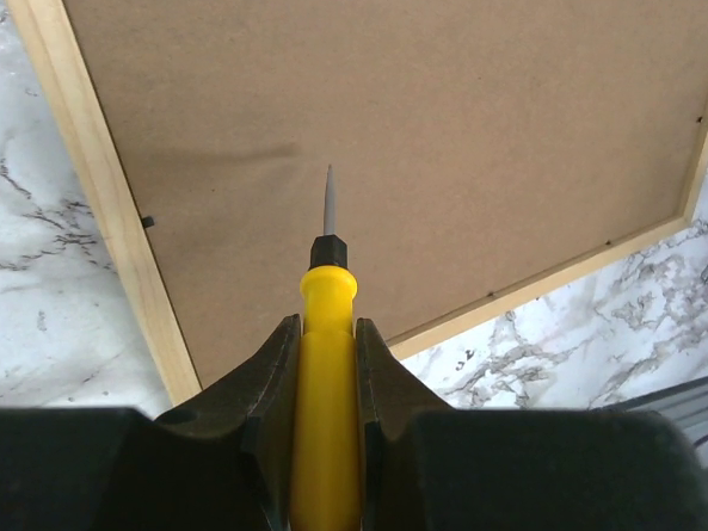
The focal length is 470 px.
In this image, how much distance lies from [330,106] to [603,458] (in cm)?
20.3

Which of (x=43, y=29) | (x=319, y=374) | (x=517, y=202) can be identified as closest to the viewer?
(x=319, y=374)

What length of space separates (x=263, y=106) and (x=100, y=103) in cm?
6.2

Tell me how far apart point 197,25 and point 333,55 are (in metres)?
0.059

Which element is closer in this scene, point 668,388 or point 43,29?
point 43,29

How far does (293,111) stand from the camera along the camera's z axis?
206 millimetres

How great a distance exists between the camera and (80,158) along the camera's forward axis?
172mm

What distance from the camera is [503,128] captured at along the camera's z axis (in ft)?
0.888

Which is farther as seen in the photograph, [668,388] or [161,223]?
[668,388]

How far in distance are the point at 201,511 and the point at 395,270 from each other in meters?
0.228

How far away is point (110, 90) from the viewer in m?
0.169

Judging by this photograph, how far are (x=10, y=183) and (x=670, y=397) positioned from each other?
704 mm

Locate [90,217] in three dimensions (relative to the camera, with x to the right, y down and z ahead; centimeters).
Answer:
(-11.6, -2.1, 20.4)

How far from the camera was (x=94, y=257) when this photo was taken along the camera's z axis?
0.210 m

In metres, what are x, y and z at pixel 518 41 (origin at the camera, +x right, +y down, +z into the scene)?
(0.089, -0.121, 0.251)

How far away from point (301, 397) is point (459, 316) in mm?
220

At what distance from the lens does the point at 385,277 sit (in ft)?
0.893

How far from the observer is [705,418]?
2.190ft

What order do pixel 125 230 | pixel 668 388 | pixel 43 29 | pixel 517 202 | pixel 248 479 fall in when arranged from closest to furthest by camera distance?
pixel 248 479
pixel 43 29
pixel 125 230
pixel 517 202
pixel 668 388

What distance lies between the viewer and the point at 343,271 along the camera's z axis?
0.154 m

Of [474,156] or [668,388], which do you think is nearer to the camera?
[474,156]

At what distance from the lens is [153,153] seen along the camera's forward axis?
7.27 inches

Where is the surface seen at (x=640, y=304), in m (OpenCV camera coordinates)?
(0.293, 0.040, 0.476)
